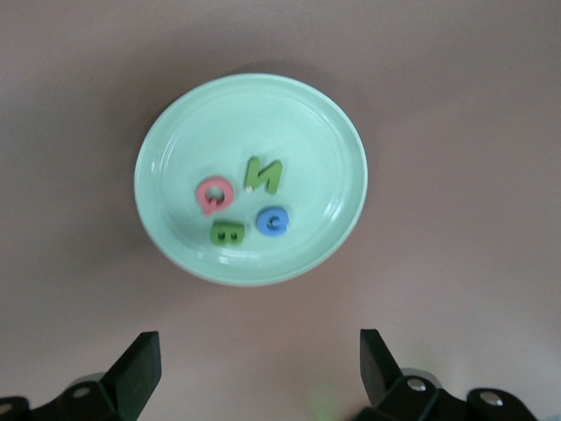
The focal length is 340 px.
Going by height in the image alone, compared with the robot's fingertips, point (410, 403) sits lower.
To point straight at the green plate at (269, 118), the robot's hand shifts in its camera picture up.
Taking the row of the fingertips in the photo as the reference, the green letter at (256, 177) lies above it.
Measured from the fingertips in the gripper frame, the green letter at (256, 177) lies 1 centimetre left, 7 centimetres up and 15 centimetres forward.
